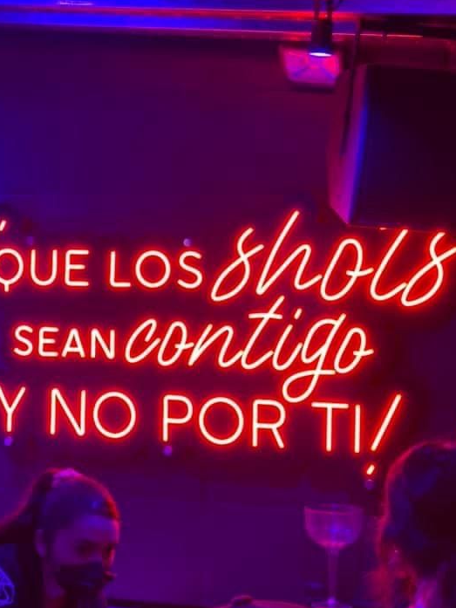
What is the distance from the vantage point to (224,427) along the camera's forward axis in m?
5.20

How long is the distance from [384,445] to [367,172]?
1.52 m

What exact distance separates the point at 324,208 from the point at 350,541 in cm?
163

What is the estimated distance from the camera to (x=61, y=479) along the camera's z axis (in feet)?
9.94

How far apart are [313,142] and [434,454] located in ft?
10.5

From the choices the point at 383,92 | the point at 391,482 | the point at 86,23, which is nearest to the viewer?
the point at 391,482

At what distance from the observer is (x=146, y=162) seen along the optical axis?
17.5ft

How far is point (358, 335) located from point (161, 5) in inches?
71.3

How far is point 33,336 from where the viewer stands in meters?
5.38

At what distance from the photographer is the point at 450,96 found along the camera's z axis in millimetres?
4112

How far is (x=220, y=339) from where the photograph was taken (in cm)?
522

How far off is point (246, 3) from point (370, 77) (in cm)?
62

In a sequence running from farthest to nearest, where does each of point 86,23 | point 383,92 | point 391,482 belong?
point 86,23 → point 383,92 → point 391,482

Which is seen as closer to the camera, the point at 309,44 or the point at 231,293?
the point at 309,44

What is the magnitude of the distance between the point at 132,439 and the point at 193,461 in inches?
12.8

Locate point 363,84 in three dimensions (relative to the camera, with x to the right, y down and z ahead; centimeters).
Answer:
(53, -86, 413)

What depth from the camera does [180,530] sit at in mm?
5288

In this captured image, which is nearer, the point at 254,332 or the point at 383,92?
the point at 383,92

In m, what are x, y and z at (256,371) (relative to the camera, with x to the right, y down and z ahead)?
(0.14, 0.33, 5.20)

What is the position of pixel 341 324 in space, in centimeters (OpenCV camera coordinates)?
(54, 10, 510)

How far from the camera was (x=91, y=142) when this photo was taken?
5409 millimetres

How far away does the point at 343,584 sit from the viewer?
507 cm

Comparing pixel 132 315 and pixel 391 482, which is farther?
pixel 132 315
